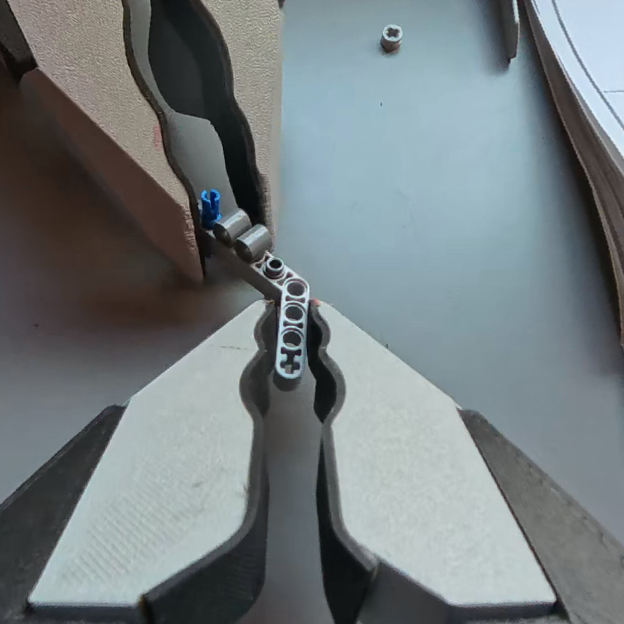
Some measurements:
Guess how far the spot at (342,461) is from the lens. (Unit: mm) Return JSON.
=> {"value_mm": 83}
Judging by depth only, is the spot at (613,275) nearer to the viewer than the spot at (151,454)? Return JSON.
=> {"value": false}
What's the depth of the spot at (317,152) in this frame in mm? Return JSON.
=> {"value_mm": 189}
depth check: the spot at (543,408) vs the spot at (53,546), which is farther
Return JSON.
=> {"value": "spot at (543,408)"}
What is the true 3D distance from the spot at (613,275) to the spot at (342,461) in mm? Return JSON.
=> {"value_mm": 134}
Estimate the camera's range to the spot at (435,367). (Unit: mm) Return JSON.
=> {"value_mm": 164}
